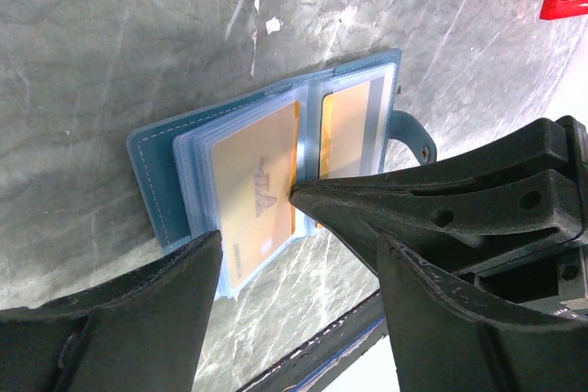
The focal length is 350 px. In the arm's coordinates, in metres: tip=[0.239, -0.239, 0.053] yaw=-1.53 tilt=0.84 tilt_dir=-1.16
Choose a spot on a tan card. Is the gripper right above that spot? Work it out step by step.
Tan card: pixel (254, 155)
Where the gripper would land: (254, 209)
Gap right in the picture ≈ 0.002 m
Gap up in the picture ≈ 0.028 m
Picture right, in the arm's axes = (cos(yaw), sin(yaw)) = (cos(-1.53), sin(-1.53)) = (0.041, -0.999)
Picture up, in the arm's axes = (-sin(yaw), cos(yaw)) = (0.999, 0.041)
Move = gap right × picture right + gap up × picture up = 0.002 × (0.041, -0.999) + 0.028 × (0.999, 0.041) = (0.028, -0.001) m
Target = tip + move = (0.239, -0.239) + (0.028, -0.001) = (0.267, -0.240) m
Distance to move = √(0.028² + (-0.001)²) = 0.028 m
Lined up (within 0.02 m)? 0.028 ≥ 0.02, so no
